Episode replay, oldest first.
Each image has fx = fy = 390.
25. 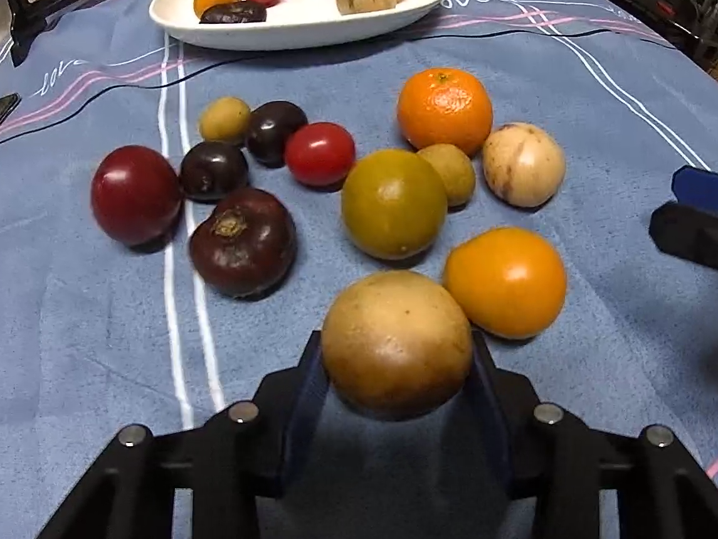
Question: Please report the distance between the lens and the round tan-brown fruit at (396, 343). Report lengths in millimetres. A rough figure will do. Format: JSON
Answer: {"result_mm": 99}

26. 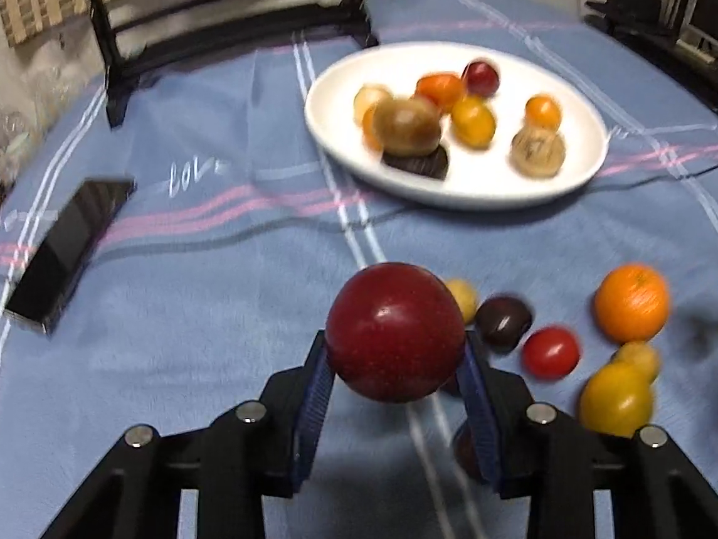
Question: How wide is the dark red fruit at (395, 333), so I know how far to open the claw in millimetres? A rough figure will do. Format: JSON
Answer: {"result_mm": 40}

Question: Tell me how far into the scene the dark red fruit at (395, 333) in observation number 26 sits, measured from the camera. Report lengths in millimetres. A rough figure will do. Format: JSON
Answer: {"result_mm": 98}

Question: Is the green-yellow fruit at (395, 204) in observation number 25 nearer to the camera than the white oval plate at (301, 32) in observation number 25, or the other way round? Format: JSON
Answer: {"result": "green-yellow fruit"}

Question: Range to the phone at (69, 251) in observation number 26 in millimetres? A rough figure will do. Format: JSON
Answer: {"result_mm": 222}

